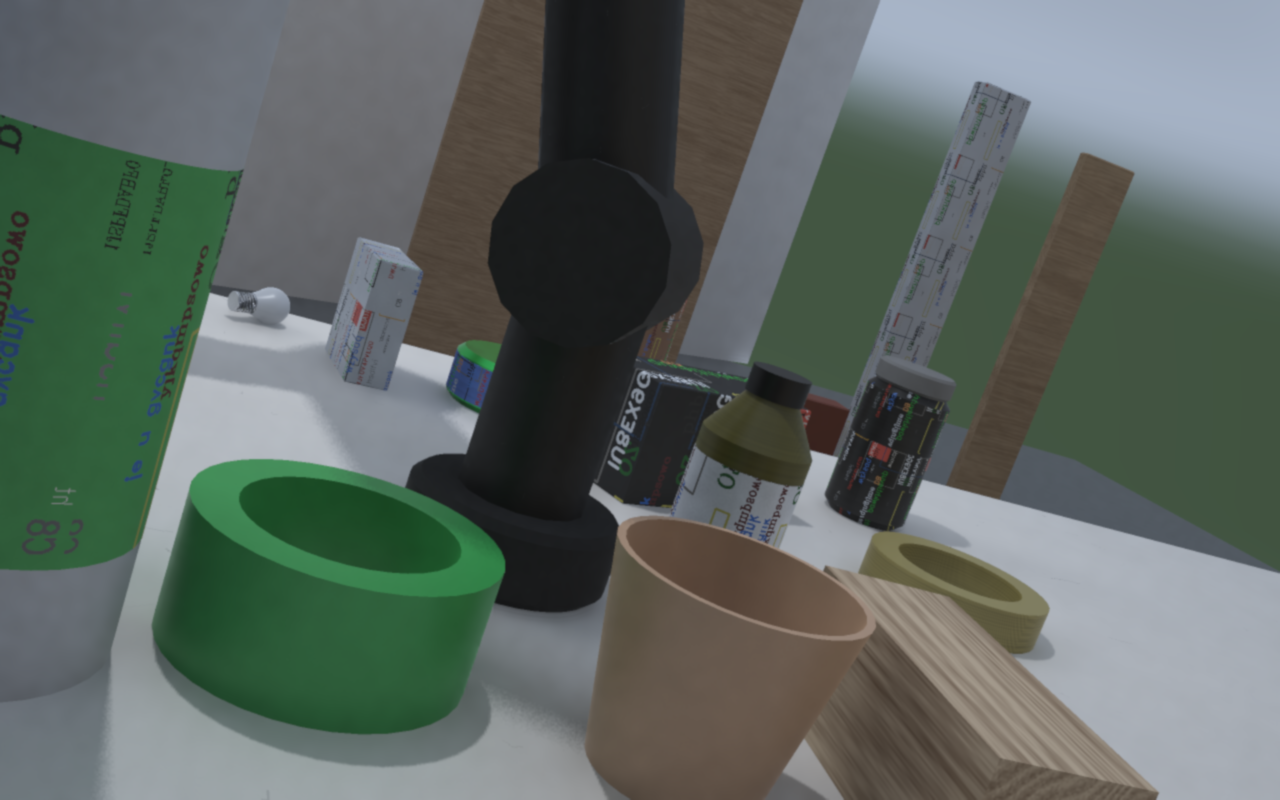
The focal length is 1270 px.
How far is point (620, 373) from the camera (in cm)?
53.9
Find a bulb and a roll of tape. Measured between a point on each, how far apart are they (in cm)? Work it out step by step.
Bulb: at (261, 304), depth ≈ 84.7 cm
Roll of tape: at (965, 574), depth ≈ 78.4 cm
Gap in the image plane ≈ 48.6 cm
Depth gap = 84.7 - 78.4 = 6.3 cm
Total distance = sqrt(gap in the image plane^2 + depth gap^2) = sqrt(48.6^2 + 6.3^2) = 49.0 cm
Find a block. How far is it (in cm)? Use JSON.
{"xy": [954, 715], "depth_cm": 41.3}
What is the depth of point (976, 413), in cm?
390.2
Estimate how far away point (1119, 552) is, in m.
1.11
